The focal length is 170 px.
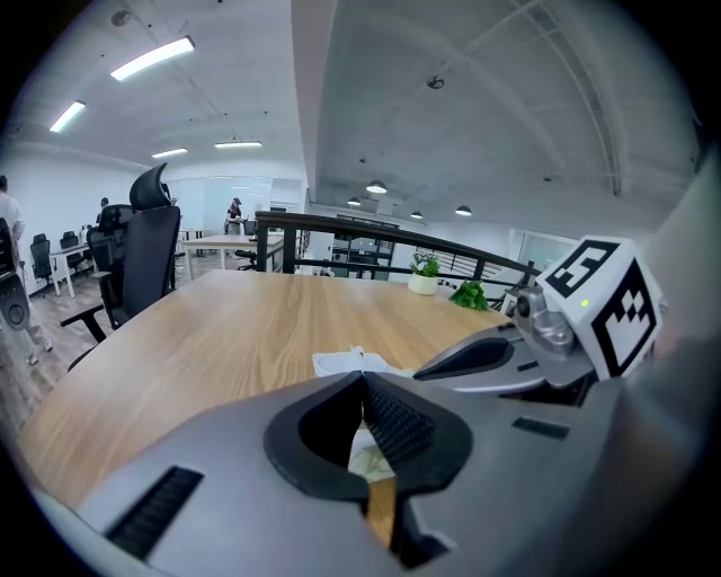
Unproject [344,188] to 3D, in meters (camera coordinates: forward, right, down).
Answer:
(5.643, -0.586, -3.625)

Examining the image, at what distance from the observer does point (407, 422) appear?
0.064 m

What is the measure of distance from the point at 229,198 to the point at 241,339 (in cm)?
570.4

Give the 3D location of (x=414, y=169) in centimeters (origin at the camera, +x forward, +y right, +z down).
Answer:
(424.3, 155.4, -346.3)

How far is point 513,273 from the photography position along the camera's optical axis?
3690 millimetres

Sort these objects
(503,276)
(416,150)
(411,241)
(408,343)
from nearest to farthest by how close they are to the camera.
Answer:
(408,343) → (411,241) → (416,150) → (503,276)

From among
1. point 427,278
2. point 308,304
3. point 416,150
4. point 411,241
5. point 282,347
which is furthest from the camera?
point 416,150

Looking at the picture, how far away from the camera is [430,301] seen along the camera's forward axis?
63.3 centimetres

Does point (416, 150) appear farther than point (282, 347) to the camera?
Yes

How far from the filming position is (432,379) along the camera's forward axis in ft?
0.418

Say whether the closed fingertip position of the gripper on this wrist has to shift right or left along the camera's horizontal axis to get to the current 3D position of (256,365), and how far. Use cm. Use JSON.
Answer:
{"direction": "left", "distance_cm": 16.6}

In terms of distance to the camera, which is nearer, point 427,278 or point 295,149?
point 427,278

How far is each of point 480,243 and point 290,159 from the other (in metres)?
6.410

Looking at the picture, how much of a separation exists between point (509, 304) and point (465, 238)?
5.187m

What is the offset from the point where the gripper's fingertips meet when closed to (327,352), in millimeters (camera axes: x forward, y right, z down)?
(177, -66, 58)

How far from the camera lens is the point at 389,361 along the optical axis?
0.287 metres

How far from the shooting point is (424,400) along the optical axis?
65 millimetres

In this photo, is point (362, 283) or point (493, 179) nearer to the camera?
point (362, 283)

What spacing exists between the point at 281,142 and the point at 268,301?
505.2 cm

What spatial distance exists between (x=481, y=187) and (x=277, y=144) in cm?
590.6

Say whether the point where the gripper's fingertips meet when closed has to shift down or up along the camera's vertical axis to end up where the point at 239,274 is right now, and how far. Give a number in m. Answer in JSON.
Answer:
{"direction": "up", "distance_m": 0.111}

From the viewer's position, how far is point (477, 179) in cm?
385.2

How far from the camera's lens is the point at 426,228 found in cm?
649.4

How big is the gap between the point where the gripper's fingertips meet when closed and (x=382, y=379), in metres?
0.013

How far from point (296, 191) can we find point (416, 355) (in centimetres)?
576.2

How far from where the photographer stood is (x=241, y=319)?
328mm

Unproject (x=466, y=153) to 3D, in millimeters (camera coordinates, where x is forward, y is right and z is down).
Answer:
(2926, 2444, -3103)
